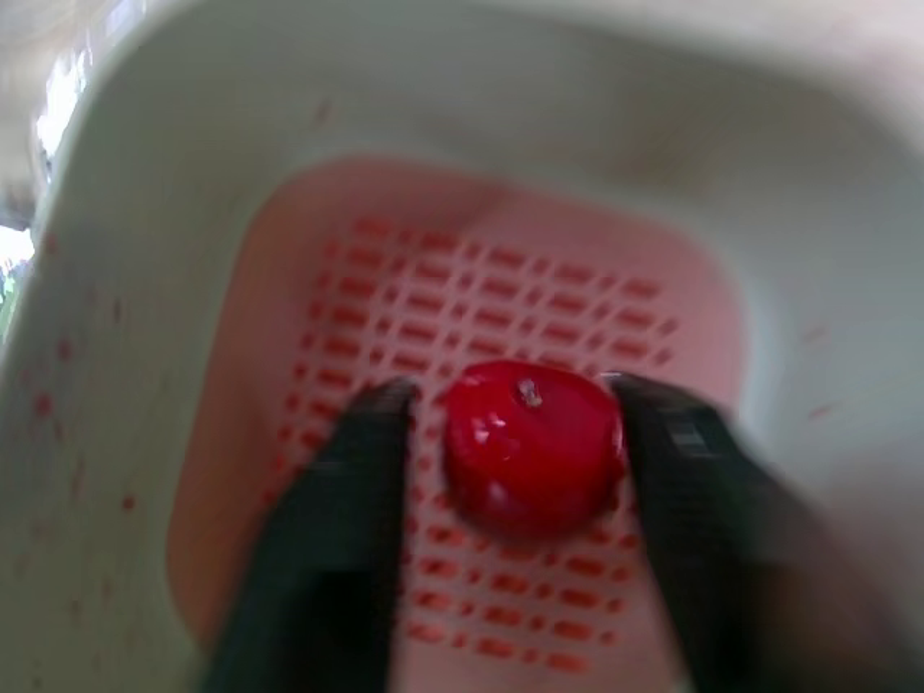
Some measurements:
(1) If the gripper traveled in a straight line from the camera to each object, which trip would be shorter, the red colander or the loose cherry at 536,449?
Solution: the loose cherry
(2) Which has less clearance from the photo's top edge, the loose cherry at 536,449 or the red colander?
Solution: the red colander
